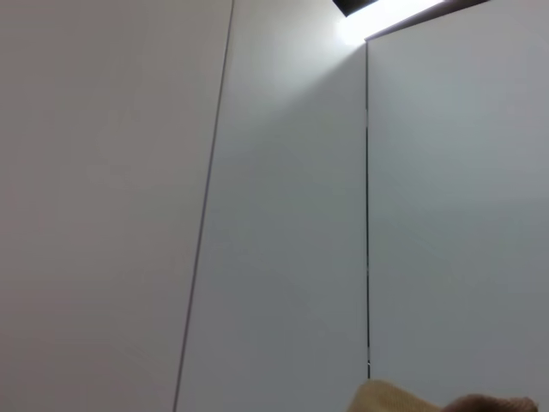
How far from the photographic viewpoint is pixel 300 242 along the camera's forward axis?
0.729 metres

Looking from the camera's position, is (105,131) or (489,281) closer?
(105,131)

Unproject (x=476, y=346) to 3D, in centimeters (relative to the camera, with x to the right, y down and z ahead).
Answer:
(27.7, 18.5, 70.5)

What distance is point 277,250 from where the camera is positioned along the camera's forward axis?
0.685 metres

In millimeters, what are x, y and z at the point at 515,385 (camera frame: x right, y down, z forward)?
(306, 221, 657)

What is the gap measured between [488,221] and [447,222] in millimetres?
60

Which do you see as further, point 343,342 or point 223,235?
point 343,342

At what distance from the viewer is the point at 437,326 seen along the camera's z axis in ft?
2.454

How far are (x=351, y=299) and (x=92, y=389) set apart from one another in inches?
17.38

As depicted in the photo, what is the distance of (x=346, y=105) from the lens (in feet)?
3.050

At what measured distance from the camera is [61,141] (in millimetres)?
473

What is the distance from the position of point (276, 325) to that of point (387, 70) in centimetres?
58.4

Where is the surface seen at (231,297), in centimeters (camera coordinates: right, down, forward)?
(-4.3, 10.3, 60.1)

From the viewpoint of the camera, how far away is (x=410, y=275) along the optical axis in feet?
2.639

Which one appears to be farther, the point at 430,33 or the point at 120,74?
the point at 430,33

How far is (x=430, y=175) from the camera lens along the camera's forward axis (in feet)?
2.802

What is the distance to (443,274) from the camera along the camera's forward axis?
2.537 ft

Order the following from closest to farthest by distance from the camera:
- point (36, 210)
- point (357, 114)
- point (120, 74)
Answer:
point (36, 210) → point (120, 74) → point (357, 114)

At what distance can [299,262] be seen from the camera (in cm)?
71.7

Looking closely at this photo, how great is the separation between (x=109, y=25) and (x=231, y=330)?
351 millimetres

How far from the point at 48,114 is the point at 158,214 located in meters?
0.144

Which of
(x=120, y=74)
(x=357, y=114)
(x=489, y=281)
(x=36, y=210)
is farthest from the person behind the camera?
(x=357, y=114)

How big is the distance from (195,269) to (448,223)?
42.4cm
